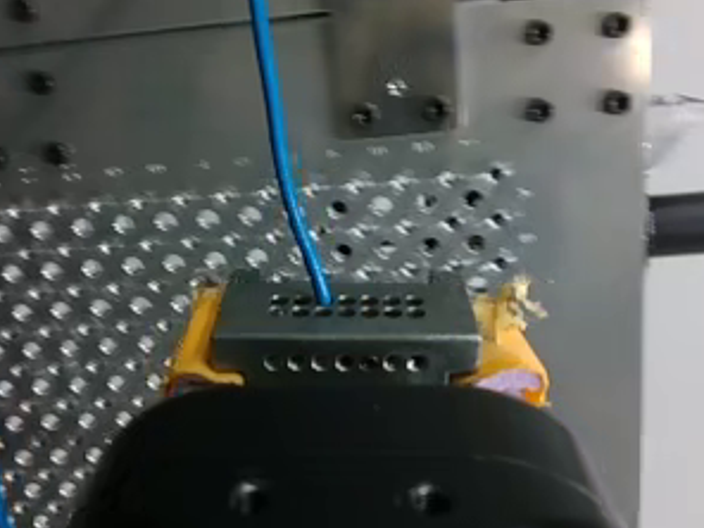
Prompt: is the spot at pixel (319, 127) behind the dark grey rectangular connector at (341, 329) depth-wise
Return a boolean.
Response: true

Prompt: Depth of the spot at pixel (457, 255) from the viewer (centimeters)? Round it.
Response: 32 cm

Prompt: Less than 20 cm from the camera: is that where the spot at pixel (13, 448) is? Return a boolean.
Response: false

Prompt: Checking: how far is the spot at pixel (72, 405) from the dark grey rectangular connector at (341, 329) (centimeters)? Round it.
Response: 29 cm

